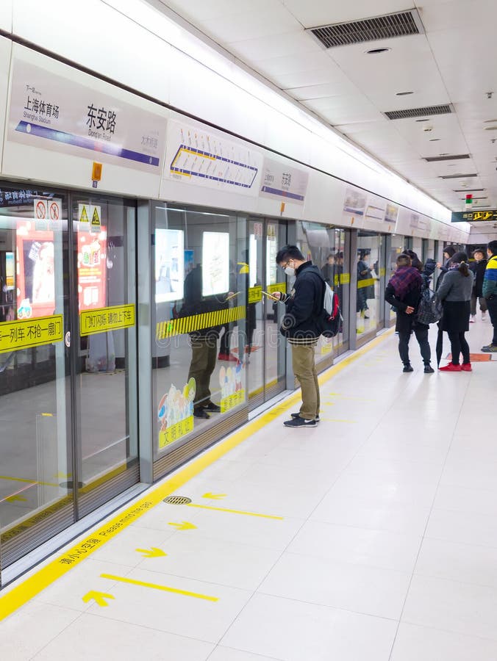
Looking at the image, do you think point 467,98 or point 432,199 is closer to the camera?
point 467,98

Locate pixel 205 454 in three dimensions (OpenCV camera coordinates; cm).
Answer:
(-36, 104, 509)

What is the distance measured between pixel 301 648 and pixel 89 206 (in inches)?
109

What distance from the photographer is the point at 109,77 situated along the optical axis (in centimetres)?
334

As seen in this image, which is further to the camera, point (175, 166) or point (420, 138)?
point (420, 138)

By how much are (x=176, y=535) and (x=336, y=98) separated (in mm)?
4383

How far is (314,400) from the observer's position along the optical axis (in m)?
5.87

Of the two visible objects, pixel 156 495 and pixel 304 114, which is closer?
pixel 156 495

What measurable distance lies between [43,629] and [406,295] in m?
6.54

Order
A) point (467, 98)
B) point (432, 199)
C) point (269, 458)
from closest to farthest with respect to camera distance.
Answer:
point (269, 458) → point (467, 98) → point (432, 199)

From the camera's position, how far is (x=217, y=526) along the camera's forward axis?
3.74 meters

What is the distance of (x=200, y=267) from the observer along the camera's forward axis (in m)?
5.29

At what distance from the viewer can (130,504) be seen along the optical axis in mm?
4082

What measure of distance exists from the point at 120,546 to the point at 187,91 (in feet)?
9.87

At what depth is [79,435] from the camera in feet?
12.6

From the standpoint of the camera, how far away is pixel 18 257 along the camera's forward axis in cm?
344

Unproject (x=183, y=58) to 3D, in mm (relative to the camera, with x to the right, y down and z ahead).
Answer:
(-450, -1883, 4203)

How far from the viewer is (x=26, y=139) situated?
9.32ft

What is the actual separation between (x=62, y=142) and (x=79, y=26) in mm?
595

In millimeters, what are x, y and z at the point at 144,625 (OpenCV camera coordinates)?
(-466, 1323, 2725)

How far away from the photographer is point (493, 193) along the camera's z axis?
15.7 meters

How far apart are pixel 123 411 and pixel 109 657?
2401 mm

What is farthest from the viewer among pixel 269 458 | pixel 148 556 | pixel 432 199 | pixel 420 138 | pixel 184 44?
pixel 432 199
